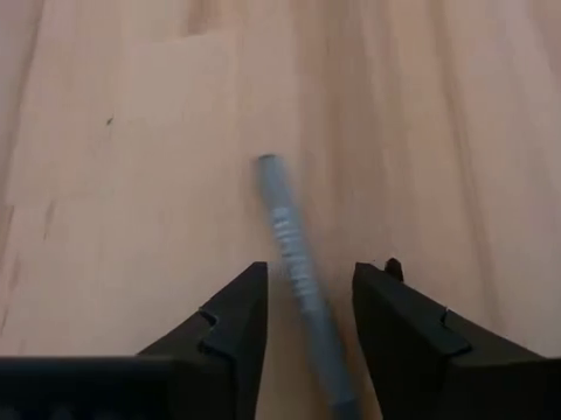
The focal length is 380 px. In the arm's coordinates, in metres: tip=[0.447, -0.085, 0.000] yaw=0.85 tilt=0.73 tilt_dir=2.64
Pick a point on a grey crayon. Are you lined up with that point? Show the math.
Grey crayon: at (324, 343)
Where the gripper would land if lowered vertically: (314, 277)
Error right in the picture ≈ 0.002 m
Error up in the picture ≈ -0.017 m
Picture right, in the arm's axes = (cos(yaw), sin(yaw)) = (cos(0.85), sin(0.85)) = (0.660, 0.751)
Picture up, in the arm's axes = (-sin(yaw), cos(yaw)) = (-0.751, 0.660)
Move = error right * picture right + error up * picture up = 0.002 * (0.660, 0.751) + (-0.017) * (-0.751, 0.660) = (0.014, -0.010) m
New position = tip + move = (0.447, -0.085) + (0.014, -0.010) = (0.461, -0.095) m
Distance to move = sqrt(0.014^2 + (-0.010)^2) = 0.017 m
Lined up (within 0.02 m)? 0.017 < 0.02, so yes
